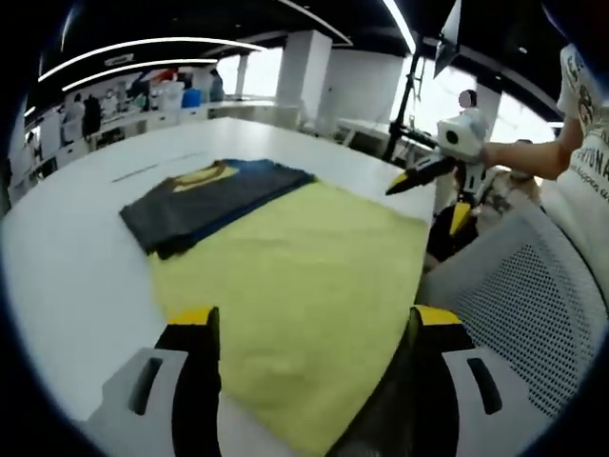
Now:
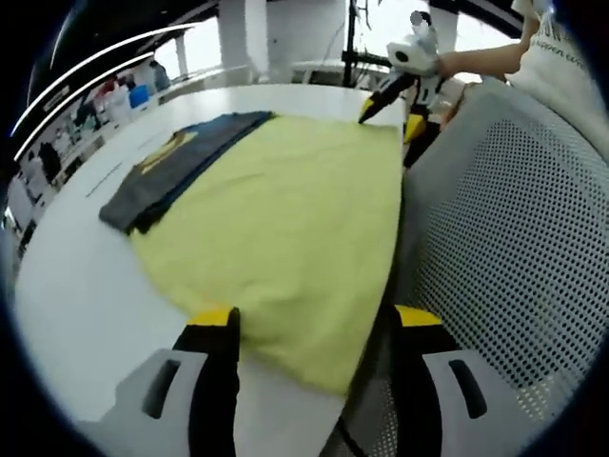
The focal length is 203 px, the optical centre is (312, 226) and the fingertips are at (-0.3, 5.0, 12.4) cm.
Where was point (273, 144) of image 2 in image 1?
[309, 212]
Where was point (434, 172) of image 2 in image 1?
[454, 281]
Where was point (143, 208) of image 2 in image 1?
[167, 234]
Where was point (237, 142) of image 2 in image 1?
[275, 199]
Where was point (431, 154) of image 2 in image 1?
[454, 262]
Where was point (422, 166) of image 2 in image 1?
[444, 272]
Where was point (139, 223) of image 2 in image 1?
[161, 248]
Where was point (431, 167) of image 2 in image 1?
[452, 275]
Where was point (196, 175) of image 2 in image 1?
[228, 221]
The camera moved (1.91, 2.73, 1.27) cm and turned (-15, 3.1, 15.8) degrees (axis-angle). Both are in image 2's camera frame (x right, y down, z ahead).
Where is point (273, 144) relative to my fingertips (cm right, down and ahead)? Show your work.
In image 1: (309, 212)
Lens distortion: too large to triangulate
Estimated depth ≈ 26.7 cm
Right of the camera ≈ -5.6 cm
Down from the camera ≈ -11.6 cm
Offset = (right, down, depth) - fingertips = (-5.6, -11.6, 26.7) - (-0.3, 5.0, 12.4) = (-5.3, -16.6, 14.3) cm
Would closing now pinch that exact spot? no
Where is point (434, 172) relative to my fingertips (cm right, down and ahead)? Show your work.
In image 1: (454, 281)
Lens distortion: too large to triangulate
Estimated depth ≈ 17.1 cm
Right of the camera ≈ 12.1 cm
Down from the camera ≈ -5.3 cm
Offset = (right, down, depth) - fingertips = (12.1, -5.3, 17.1) - (-0.3, 5.0, 12.4) = (12.4, -10.3, 4.7) cm
Would closing now pinch that exact spot? no
